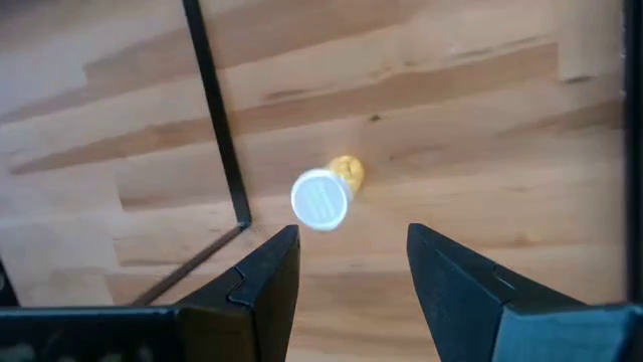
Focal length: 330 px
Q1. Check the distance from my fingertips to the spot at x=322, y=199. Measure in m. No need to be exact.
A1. approx. 0.04m

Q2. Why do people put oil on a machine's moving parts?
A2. Oil reduces friction and wear between parts that rub against each other.

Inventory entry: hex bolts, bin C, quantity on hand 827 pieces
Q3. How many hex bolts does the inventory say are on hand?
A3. The inventory lists 827 pieces on hand.

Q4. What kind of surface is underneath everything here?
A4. A light wood-grain surface

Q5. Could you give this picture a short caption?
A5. Gripper above a small white and yellow object

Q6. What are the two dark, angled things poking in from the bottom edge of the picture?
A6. Gripper fingers

